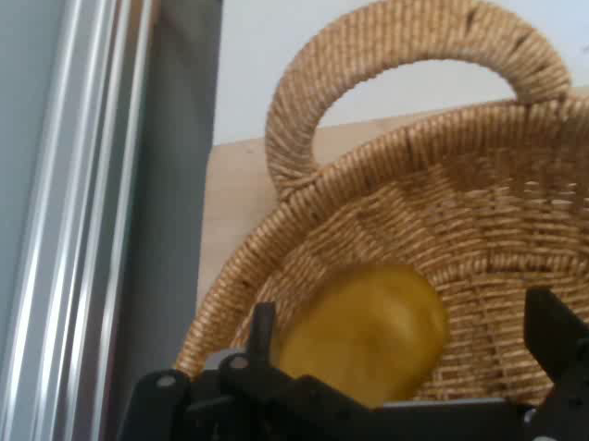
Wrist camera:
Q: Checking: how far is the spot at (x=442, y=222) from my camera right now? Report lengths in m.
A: around 0.243 meters
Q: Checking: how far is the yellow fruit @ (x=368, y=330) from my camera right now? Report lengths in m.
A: around 0.217 meters
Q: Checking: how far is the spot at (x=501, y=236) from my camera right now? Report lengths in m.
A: around 0.242 meters
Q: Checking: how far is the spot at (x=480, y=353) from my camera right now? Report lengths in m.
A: around 0.243 meters
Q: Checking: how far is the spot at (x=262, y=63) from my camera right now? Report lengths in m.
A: around 0.337 meters
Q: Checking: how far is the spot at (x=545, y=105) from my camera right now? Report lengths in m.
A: around 0.192 meters
